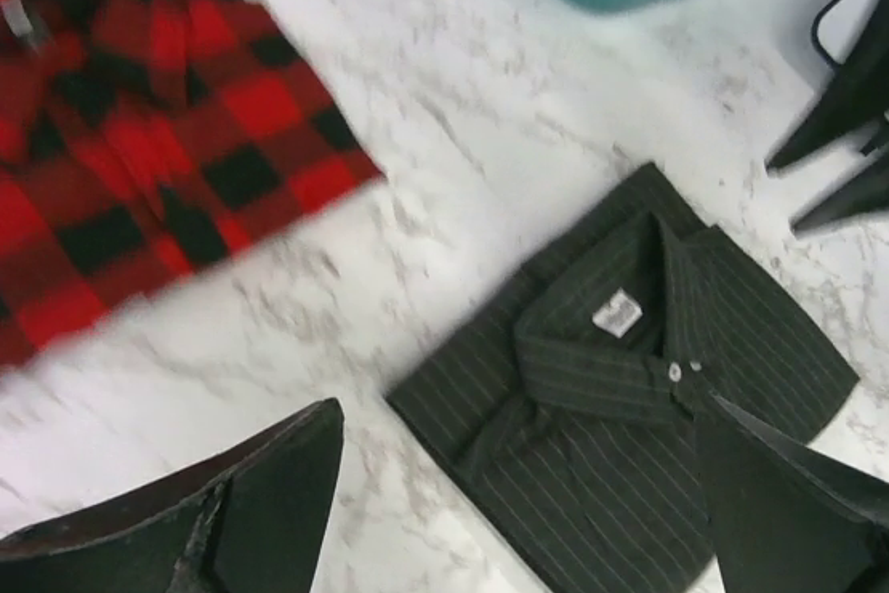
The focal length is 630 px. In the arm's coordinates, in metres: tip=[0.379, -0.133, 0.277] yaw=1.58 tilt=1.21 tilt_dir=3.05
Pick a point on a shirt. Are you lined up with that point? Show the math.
Shirt: at (556, 407)
Spot straight below the gripper: (413, 493)
Error right in the picture ≈ 0.085 m
Error up in the picture ≈ 0.052 m
Picture right, in the arm's axes = (cos(yaw), sin(yaw)) = (cos(1.58), sin(1.58)) = (-0.009, 1.000)
Picture up, in the arm's axes = (-sin(yaw), cos(yaw)) = (-1.000, -0.009)
Move = error right × picture right + error up × picture up = 0.085 × (-0.009, 1.000) + 0.052 × (-1.000, -0.009) = (-0.053, 0.085) m
Goal = tip + move = (0.379, -0.133) + (-0.053, 0.085) = (0.326, -0.048) m
Length of the move = √((-0.053)² + 0.085²) = 0.100 m
Lined up (within 0.02 m)? 0.100 ≥ 0.02, so no
